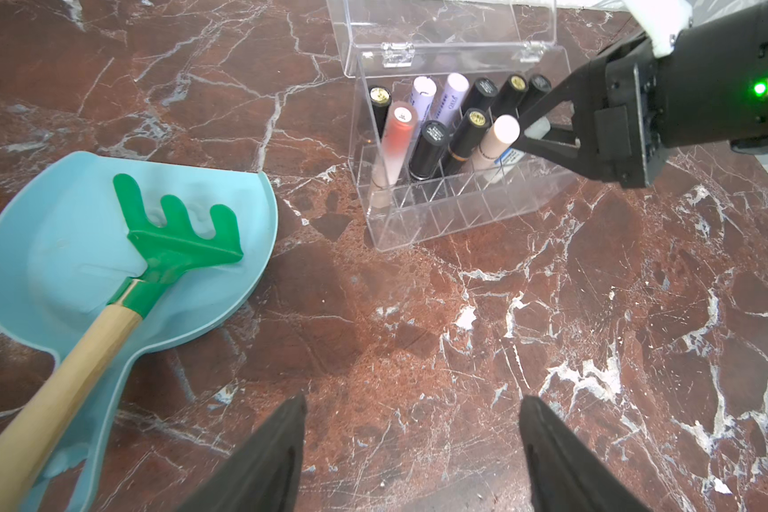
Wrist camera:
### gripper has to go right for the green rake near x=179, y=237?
No

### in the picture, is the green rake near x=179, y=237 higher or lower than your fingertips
Higher

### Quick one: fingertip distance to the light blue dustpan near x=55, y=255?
245 millimetres

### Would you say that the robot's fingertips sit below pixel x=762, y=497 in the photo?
No

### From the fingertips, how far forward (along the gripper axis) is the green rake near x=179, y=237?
115 millimetres

